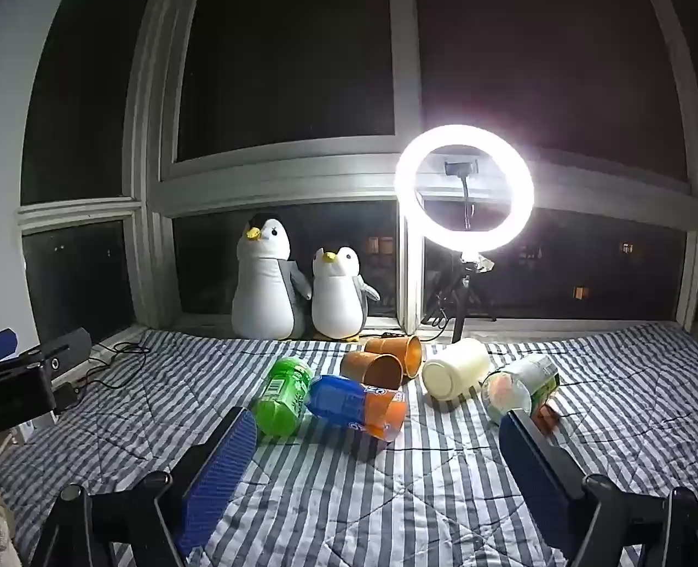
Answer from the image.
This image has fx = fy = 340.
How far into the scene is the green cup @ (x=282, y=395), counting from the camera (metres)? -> I'd estimate 0.423 metres.
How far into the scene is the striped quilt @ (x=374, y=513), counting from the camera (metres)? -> I'd estimate 0.281 metres.
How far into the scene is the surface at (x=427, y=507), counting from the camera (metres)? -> I'd estimate 0.283 metres.
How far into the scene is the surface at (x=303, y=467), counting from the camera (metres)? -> I'd estimate 0.355 metres.
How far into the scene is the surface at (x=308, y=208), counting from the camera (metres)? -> I'd estimate 0.839 metres.
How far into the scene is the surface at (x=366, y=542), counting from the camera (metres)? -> I'd estimate 0.243 metres.
